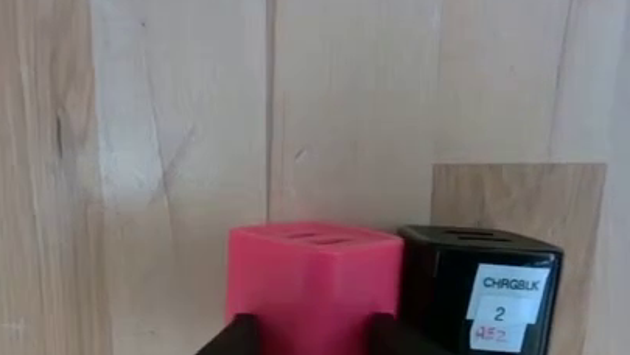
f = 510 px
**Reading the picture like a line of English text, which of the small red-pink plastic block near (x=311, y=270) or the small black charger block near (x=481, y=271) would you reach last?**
the small black charger block

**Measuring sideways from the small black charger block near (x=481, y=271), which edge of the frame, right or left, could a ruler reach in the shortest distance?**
right

